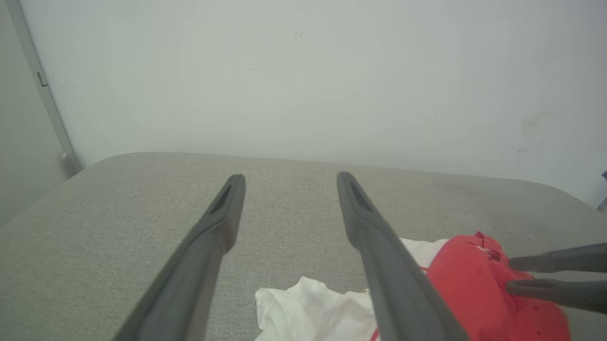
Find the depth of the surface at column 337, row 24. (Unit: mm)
approx. 544 millimetres

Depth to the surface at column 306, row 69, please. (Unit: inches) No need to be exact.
approx. 23 inches

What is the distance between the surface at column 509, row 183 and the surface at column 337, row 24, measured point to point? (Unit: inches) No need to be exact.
approx. 22 inches

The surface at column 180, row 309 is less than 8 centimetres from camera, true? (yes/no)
yes

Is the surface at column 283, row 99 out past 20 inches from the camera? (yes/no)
yes

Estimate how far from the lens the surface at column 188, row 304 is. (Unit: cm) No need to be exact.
approx. 6 centimetres

